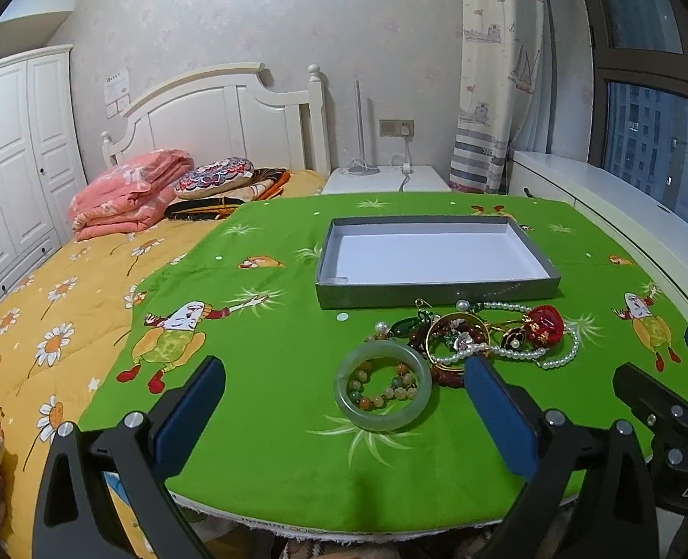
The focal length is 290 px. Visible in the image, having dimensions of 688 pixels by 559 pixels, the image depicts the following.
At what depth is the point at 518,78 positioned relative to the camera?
64.9cm

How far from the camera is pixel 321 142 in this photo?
1.338 meters

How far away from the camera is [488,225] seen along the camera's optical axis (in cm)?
42.1

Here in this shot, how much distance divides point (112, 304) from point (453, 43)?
1765 mm

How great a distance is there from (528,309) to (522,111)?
85.9 cm

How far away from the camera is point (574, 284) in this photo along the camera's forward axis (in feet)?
1.008

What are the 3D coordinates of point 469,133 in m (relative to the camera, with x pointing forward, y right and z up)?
(0.999, 0.517, 0.598)

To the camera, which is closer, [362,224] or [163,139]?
[362,224]

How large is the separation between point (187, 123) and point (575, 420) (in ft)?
6.081

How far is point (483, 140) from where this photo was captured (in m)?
0.971

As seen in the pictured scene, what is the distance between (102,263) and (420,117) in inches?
63.01

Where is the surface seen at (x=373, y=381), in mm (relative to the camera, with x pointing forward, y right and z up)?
(238, 25, -88)

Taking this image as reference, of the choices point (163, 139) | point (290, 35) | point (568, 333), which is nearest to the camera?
point (568, 333)

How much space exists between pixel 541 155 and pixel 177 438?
1.135m

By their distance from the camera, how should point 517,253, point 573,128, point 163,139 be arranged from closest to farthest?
point 517,253 → point 573,128 → point 163,139

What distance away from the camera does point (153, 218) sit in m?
1.101

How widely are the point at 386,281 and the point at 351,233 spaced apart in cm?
12.6

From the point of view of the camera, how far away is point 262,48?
108.5 centimetres

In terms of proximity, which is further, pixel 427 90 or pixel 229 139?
pixel 229 139

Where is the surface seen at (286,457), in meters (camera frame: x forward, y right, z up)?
(0.185, -0.043, -0.134)

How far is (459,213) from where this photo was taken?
0.504 metres

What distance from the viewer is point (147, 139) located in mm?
1328

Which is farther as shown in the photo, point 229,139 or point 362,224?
point 229,139
